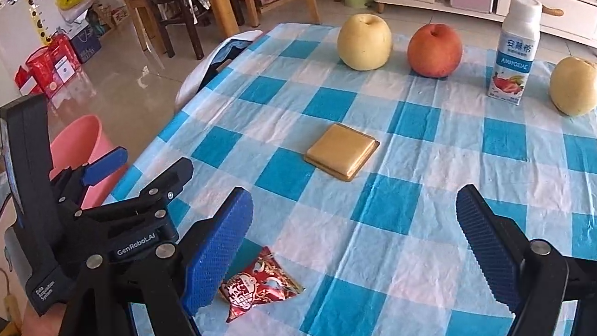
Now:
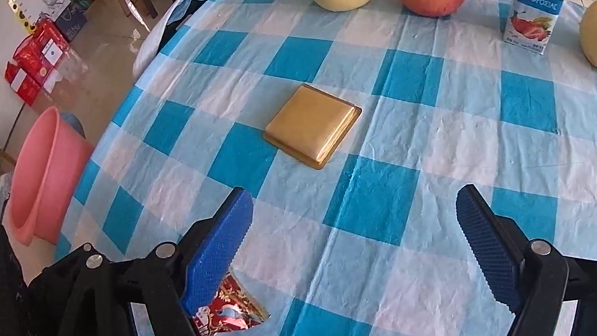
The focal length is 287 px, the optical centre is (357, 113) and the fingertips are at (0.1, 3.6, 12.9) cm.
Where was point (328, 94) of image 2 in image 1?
[355, 130]
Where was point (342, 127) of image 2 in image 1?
[365, 154]
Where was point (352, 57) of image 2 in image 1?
[372, 105]
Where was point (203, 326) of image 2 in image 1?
[248, 294]
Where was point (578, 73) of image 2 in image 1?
[546, 117]
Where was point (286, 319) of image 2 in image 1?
[317, 292]
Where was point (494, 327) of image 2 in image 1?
[482, 298]
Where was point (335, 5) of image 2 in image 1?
[359, 65]
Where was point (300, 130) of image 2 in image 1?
[334, 154]
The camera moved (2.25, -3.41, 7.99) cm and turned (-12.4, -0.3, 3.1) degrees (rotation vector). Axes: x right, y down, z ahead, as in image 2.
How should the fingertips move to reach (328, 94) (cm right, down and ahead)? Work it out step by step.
Same point in image 1: (355, 130)
Lens distortion: small
Corrected for the turn = (355, 130) rotated by (12.4, 0.3, -3.1) degrees = (356, 68)
Disparity in x = 356 - 328 = 28 px
Pixels from centre = 356 - 357 = -1 px
Depth = (focal length * move right - pixels from centre * move ahead) / disparity = (287 * 2.25 - (-1) * 7.99) / 28 = (645.75 - (-7.99)) / 28 = 653.74 / 28 = 23.3 cm
Right of the camera = (x - centre x) * depth / focal length = (328 - 357) * 23.3 / 287 = -2.4 cm
Down from the camera = (y - centre y) * depth / focal length = (94 - 113) * 23.3 / 287 = -1.5 cm
Offset = (right, down, depth) - fingertips = (-2.4, -1.5, 23.3) - (0.1, 3.6, 12.9) = (-2.5, -5.1, 10.4) cm
Between the fingers? no
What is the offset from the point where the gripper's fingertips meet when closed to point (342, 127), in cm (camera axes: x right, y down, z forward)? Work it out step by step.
Same point in image 1: (365, 154)
Lens distortion: small
Corrected for the turn = (365, 154) rotated by (12.4, 0.3, -3.1) degrees = (367, 91)
Disparity in y = 91 - 127 = -36 px
Pixels from centre = 91 - 113 = -22 px
Depth = (focal length * move down - pixels from centre * move ahead) / disparity = (287 * (-3.41) - (-22) * 7.99) / (-36) = (-978.67 - (-175.78)) / (-36) = -802.89 / (-36) = 22.3 cm
Right of the camera = (x - centre x) * depth / focal length = (342 - 357) * 22.3 / 287 = -1.2 cm
Down from the camera = (y - centre y) * depth / focal length = (127 - 113) * 22.3 / 287 = 1.1 cm
Offset = (right, down, depth) - fingertips = (-1.2, 1.1, 22.3) - (0.1, 3.6, 12.9) = (-1.3, -2.5, 9.4) cm
Between the fingers? no
